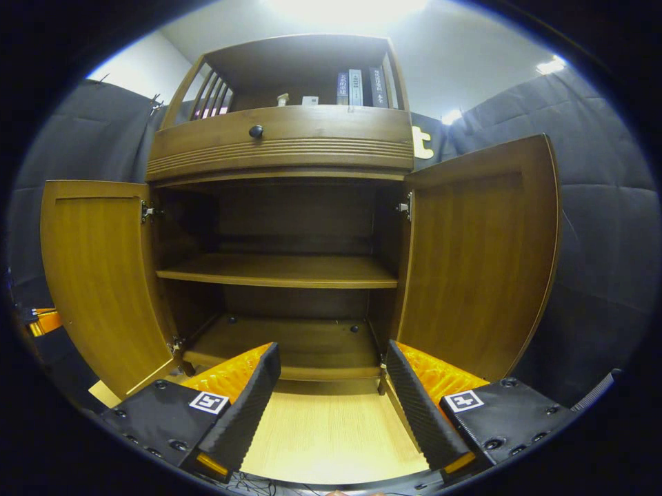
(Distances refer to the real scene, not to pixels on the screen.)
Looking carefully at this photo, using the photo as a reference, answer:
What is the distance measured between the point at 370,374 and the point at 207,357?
423 mm

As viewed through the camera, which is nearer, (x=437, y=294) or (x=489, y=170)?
(x=489, y=170)

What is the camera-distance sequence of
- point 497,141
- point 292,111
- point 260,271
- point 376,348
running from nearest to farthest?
point 292,111, point 260,271, point 376,348, point 497,141

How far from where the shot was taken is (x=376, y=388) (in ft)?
1.587

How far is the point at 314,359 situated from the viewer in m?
0.507

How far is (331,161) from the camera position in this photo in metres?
0.341

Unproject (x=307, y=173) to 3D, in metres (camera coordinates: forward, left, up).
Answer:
(0.354, 0.040, 0.143)

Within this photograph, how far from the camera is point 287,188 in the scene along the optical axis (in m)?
0.669

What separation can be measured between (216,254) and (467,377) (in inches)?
26.60

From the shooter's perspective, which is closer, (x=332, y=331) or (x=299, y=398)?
(x=299, y=398)

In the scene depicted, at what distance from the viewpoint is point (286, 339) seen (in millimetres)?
603

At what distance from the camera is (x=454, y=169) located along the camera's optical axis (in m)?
0.215

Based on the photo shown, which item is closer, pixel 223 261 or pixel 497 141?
pixel 223 261

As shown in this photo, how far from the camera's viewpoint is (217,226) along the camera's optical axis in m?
0.676

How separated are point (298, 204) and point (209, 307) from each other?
48.7 centimetres

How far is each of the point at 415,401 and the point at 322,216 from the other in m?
0.648

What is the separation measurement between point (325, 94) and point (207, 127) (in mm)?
495

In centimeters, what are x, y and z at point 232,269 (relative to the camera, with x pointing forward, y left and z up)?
(45.1, 21.5, -5.1)

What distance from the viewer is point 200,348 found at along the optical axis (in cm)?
48.1

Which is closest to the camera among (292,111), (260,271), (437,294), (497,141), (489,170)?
(489,170)

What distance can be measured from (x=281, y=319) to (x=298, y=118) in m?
0.684

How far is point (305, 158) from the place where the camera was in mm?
339

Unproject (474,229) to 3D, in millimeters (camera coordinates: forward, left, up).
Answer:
(194, -148, 22)
